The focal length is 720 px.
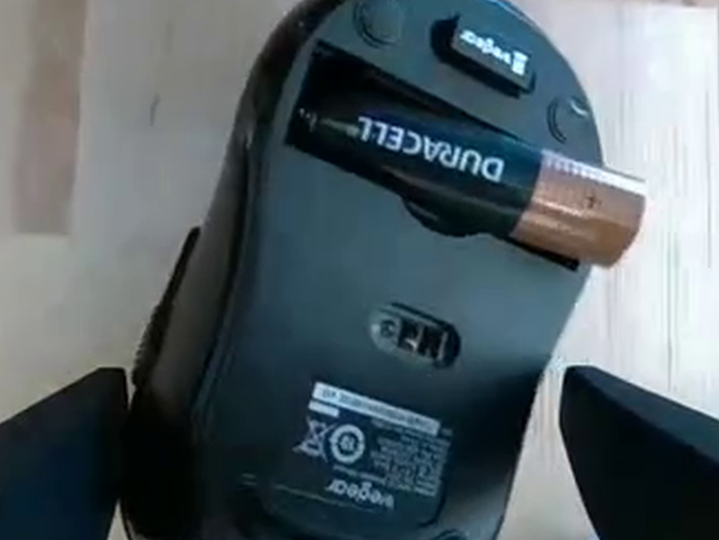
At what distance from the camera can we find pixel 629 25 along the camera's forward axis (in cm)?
15.5

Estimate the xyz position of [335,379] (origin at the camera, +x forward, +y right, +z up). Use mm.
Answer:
(91, -3, -14)

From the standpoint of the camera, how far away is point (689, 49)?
0.514 feet

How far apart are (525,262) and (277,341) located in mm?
37

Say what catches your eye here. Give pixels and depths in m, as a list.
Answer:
- battery (470,162): 0.097 m
- upturned mouse (359,299): 0.093 m

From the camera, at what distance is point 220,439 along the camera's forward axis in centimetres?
8.6

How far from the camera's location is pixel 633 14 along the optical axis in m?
0.155

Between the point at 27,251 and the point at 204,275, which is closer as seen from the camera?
the point at 204,275

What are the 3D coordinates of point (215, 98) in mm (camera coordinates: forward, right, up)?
(137, -28, 33)

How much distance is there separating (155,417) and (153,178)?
5.7cm

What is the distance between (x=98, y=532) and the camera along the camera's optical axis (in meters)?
0.089

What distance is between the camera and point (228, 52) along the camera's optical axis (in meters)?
0.138

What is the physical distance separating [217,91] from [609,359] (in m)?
0.095

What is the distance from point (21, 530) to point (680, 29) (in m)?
0.154

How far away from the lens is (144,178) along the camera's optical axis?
0.134m

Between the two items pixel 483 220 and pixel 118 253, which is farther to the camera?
pixel 118 253

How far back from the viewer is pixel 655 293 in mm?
152

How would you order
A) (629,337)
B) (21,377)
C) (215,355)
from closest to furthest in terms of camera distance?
(215,355)
(21,377)
(629,337)
